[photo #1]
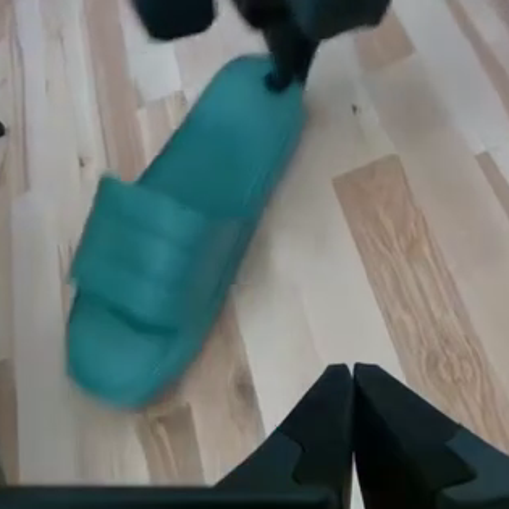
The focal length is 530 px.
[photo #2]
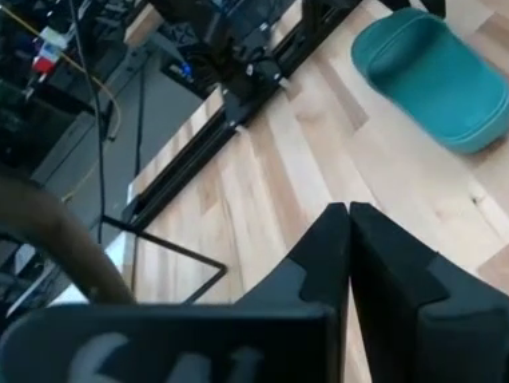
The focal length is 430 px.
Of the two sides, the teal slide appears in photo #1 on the left.
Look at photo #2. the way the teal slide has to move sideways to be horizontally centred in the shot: left.
